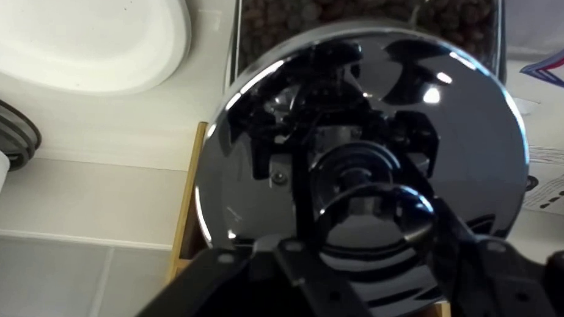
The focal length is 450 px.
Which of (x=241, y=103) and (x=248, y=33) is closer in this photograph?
(x=241, y=103)

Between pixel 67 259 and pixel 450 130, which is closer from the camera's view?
pixel 450 130

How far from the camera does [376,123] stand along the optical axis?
18.6 centimetres

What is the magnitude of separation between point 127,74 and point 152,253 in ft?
0.829

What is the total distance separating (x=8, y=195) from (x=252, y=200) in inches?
20.55

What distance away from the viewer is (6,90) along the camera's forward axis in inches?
18.40

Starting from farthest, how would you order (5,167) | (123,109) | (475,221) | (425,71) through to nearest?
(5,167)
(123,109)
(475,221)
(425,71)

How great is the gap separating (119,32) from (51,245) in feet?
1.077

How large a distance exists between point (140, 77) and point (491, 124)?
11.80 inches

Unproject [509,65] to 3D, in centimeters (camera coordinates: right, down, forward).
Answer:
(17.6, -7.2, 34.8)

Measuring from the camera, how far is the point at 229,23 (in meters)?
0.348

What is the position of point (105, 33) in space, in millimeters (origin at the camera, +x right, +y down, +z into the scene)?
(-143, -101, 369)

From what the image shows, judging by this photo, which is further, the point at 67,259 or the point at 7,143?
the point at 67,259

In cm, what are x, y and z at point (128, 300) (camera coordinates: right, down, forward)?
(-18.5, 17.1, 53.3)

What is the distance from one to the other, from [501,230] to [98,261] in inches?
19.33

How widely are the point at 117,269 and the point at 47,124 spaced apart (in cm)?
19.1

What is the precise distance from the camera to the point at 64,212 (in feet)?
1.888

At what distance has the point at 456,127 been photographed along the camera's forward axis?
0.184 m

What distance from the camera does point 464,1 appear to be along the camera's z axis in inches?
8.65

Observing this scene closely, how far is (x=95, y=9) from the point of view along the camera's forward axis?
348 mm

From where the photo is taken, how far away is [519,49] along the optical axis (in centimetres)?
33.4

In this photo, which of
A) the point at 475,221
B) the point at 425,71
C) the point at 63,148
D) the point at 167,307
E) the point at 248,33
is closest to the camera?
the point at 167,307

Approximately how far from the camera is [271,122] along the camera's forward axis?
187mm
